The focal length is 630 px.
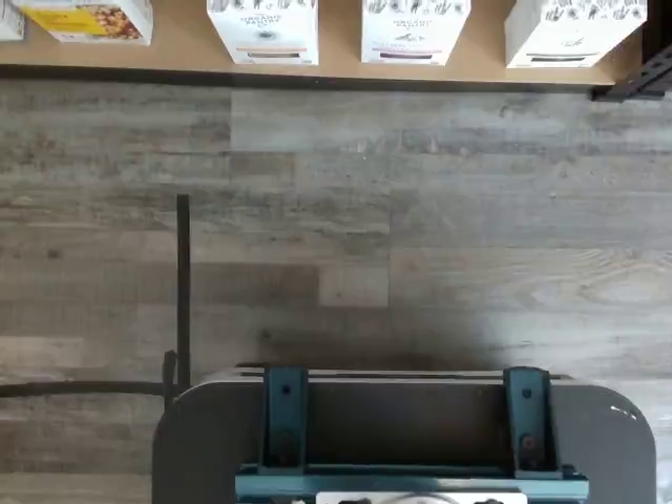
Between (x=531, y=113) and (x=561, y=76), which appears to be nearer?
(x=561, y=76)

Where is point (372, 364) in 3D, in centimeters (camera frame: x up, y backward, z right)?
(-15.5, -96.5, 4.2)

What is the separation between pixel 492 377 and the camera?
2.252ft

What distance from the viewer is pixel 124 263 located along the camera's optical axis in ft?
3.199

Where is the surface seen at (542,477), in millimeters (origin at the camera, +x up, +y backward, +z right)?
(-194, -579, 179)

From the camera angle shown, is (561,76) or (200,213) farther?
(200,213)

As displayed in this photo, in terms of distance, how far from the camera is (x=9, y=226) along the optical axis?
97.9 cm

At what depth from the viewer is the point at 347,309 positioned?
96.8cm

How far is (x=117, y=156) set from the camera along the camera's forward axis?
97.9cm

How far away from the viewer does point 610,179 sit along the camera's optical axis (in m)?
0.969

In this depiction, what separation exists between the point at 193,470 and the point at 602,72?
751mm

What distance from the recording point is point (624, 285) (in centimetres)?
96.5

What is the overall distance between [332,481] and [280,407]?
87 mm

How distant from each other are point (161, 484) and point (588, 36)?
703 mm

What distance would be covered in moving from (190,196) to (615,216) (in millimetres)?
650

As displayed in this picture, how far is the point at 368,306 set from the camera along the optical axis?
0.967 meters

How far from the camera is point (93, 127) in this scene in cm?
98.1

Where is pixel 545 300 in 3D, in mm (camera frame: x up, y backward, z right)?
(-56, -965, 305)

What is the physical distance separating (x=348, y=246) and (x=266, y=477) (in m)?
0.458

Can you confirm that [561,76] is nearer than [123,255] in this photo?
Yes

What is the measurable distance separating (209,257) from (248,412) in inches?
15.01
